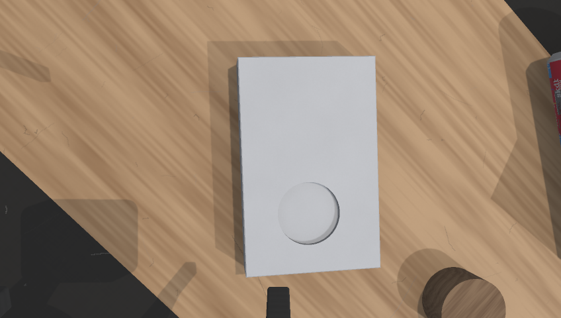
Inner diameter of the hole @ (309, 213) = 3.7 cm
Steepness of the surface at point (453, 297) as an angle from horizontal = 0°
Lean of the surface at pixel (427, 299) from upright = 0°
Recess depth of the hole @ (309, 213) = 0.3 cm
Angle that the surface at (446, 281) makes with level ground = 90°
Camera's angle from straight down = 8°
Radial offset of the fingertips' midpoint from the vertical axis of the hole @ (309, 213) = 7.3 cm
